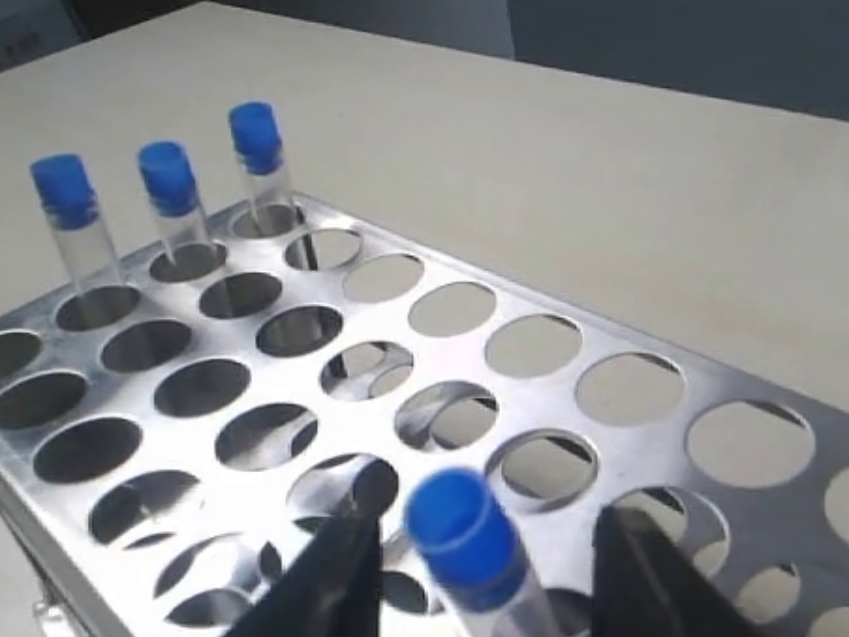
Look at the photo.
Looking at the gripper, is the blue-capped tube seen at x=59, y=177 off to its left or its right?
left
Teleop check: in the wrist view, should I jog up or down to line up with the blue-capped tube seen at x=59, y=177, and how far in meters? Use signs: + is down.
-0.028
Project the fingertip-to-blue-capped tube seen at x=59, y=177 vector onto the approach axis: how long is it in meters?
0.119
